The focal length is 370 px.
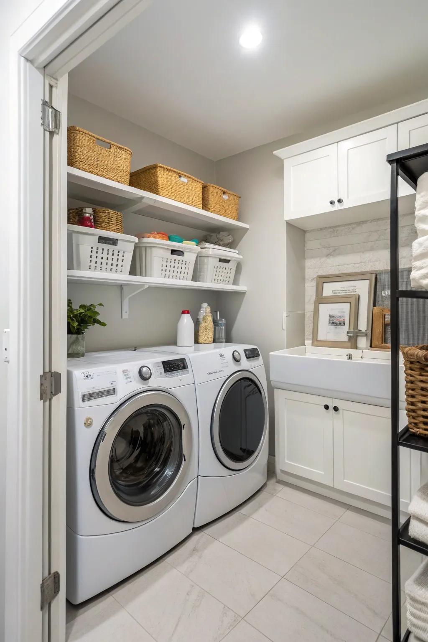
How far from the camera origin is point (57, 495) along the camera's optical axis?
1.33 meters

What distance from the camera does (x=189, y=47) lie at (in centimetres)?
184

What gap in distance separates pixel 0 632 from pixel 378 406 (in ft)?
6.46

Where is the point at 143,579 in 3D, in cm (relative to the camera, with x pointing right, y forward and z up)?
(-32, 166, -117)

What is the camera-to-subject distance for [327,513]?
221 cm

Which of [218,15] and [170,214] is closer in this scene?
[218,15]

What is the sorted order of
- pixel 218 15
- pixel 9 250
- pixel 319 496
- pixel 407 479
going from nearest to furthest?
pixel 9 250
pixel 218 15
pixel 407 479
pixel 319 496

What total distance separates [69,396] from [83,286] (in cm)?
90

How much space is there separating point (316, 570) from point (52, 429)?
54.5 inches

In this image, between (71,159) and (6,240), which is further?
(71,159)

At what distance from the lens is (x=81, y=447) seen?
4.77 feet

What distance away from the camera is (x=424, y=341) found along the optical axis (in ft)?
7.05

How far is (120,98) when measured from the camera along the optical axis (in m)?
2.24

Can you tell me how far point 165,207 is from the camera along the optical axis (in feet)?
7.64

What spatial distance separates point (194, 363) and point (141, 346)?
667mm

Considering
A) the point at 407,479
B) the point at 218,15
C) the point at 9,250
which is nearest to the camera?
the point at 9,250

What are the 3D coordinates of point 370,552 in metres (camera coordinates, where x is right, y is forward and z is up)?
(0.79, 1.86, -1.17)

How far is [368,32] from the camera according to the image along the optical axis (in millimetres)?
1733

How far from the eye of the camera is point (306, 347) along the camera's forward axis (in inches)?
109

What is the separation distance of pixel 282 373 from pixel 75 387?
55.4 inches

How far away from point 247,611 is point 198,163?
294cm

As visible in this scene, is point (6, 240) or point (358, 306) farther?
point (358, 306)

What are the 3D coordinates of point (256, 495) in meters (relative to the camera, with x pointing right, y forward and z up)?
(0.28, 2.42, -1.15)
